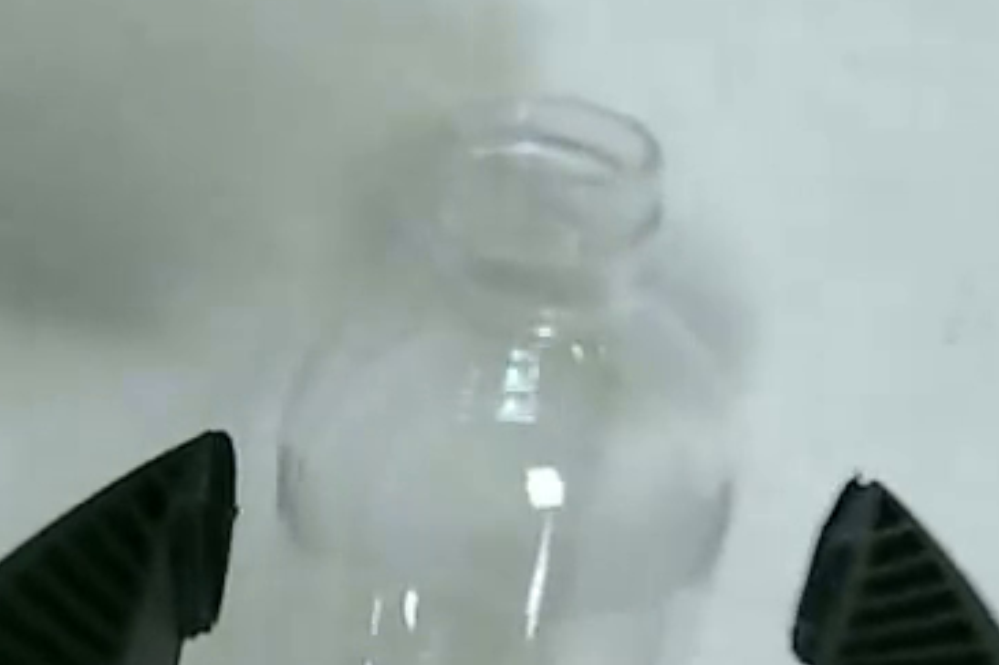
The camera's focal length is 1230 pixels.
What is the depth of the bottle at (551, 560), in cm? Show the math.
True span ≈ 5.0 cm
Edges: (287, 543), (710, 571)
Span in pixels = √((710 - 287)² + (571 - 543)²) = 424 px
Depth = focal length · true span / span in pixels = 1230 · 5.0 / 424 = 14.5 cm
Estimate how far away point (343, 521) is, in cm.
14.5
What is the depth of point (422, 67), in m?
0.123
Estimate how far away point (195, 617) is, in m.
0.124
